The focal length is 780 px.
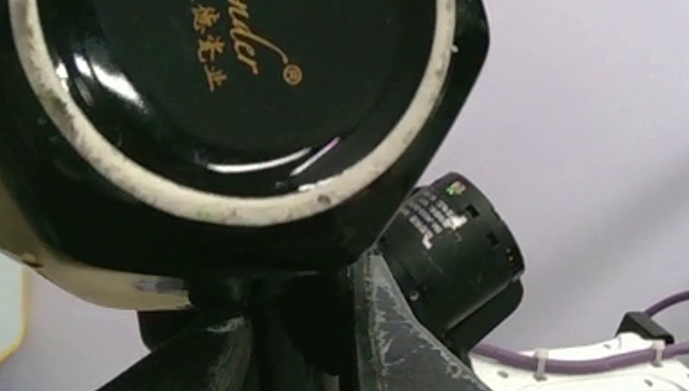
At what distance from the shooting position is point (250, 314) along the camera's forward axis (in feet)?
0.389

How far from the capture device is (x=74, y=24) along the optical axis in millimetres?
91

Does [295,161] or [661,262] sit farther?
[661,262]

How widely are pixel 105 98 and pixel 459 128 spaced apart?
0.693 meters

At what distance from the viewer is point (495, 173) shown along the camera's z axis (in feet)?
2.555

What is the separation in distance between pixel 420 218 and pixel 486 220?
0.093 ft

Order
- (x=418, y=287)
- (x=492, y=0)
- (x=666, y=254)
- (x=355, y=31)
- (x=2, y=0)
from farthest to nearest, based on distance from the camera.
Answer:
1. (x=666, y=254)
2. (x=492, y=0)
3. (x=418, y=287)
4. (x=355, y=31)
5. (x=2, y=0)

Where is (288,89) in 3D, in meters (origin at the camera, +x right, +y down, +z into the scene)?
(-0.007, -0.014, 0.102)

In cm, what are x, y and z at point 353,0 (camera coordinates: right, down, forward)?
(0.1, -2.7, 10.6)

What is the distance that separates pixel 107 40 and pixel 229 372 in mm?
43

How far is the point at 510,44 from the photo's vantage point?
0.758 metres

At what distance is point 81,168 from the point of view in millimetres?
88

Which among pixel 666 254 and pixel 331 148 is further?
pixel 666 254

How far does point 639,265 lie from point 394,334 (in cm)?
76.0

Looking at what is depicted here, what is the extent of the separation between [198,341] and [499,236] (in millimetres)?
243

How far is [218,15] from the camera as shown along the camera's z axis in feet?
0.329

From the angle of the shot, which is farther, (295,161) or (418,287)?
(418,287)

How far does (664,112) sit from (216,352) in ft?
2.531

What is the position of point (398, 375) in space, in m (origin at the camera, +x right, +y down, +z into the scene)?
(0.006, 0.021, 0.090)

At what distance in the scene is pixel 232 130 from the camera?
0.099 m

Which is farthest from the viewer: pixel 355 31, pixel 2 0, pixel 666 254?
pixel 666 254

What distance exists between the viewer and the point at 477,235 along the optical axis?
328 mm

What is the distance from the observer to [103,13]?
0.094 m
